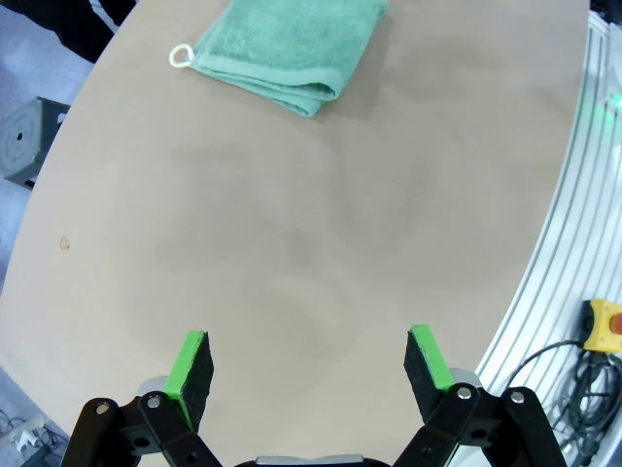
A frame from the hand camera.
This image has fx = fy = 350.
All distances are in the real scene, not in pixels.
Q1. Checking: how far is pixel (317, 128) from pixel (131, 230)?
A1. Close to 23.1 cm.

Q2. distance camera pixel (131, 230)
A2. 36.0 cm.

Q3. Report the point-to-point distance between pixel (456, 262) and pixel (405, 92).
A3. 18.5 cm or so.

